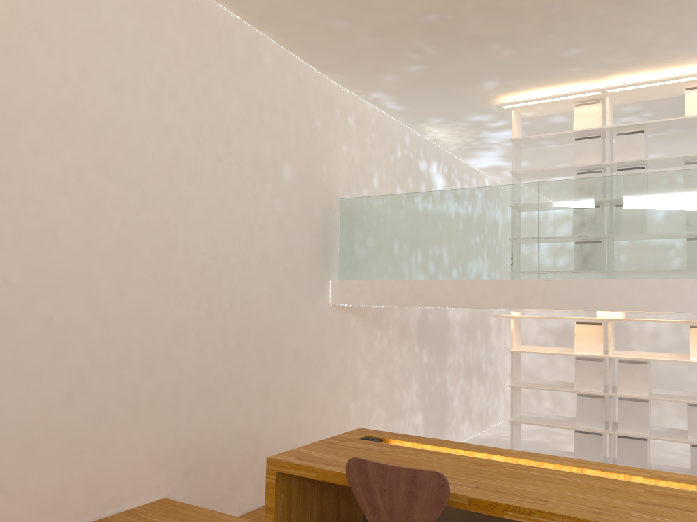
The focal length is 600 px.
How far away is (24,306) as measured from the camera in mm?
3049

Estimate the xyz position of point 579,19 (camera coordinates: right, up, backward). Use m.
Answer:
(1.65, 1.73, -4.32)

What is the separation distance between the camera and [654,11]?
13.7ft

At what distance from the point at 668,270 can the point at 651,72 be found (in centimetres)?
202

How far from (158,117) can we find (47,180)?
0.89 m

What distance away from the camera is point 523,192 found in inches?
187

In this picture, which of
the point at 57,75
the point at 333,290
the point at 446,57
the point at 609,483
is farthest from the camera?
the point at 333,290

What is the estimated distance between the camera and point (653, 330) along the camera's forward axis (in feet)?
29.1

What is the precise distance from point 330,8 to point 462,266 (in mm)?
2233

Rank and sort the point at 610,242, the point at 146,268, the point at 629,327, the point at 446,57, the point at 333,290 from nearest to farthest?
the point at 146,268 → the point at 610,242 → the point at 446,57 → the point at 333,290 → the point at 629,327

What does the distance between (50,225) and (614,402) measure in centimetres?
489

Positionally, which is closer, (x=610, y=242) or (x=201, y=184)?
(x=201, y=184)

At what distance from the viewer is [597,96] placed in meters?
5.59

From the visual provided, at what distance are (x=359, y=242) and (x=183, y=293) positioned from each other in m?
1.96

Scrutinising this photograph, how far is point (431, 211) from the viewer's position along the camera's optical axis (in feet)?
16.9

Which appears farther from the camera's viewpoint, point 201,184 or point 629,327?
point 629,327

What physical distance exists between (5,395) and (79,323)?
1.71 feet

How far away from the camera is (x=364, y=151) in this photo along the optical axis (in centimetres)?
607

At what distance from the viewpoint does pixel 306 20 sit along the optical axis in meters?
4.51

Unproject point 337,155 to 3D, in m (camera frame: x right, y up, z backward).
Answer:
(-0.10, 0.98, -5.63)

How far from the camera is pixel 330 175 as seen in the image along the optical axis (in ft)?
18.1

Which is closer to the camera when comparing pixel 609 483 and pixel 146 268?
pixel 609 483

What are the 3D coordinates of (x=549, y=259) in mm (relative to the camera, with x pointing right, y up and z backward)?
(1533, 8, -4599)
